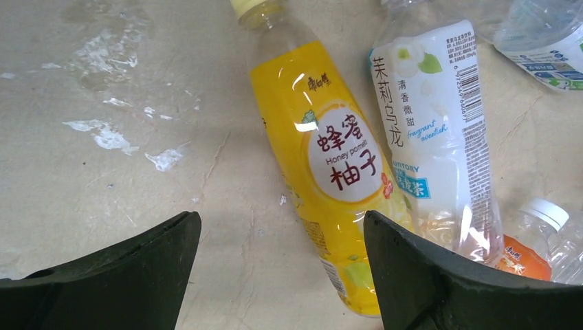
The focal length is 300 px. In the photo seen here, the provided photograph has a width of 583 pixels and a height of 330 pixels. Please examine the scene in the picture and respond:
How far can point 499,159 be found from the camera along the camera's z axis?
0.27m

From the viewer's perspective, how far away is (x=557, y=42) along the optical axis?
0.19m

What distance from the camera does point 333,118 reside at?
158 mm

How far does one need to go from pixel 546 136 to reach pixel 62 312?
0.36 m

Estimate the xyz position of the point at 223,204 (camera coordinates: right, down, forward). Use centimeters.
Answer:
(-5.3, 2.7, 21.8)

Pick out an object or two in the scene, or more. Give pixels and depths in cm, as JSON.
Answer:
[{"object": "yellow bottle", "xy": [330, 165], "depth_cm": 16.2}, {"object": "white-labelled bottle", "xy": [440, 137], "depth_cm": 17.3}]

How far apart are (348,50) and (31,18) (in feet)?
0.63

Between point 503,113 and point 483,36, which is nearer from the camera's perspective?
point 483,36

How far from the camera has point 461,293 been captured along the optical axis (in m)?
0.06

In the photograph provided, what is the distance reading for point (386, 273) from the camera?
0.11m

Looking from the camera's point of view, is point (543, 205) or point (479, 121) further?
point (543, 205)

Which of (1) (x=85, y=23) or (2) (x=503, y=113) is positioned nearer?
(1) (x=85, y=23)

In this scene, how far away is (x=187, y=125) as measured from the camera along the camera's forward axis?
19.8 cm

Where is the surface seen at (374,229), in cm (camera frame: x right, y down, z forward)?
(3.5, 2.7, 13.0)

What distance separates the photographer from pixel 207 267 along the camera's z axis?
22.7 cm

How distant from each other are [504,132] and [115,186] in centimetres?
31.7

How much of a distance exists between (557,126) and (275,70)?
284mm

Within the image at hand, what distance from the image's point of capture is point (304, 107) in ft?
0.51
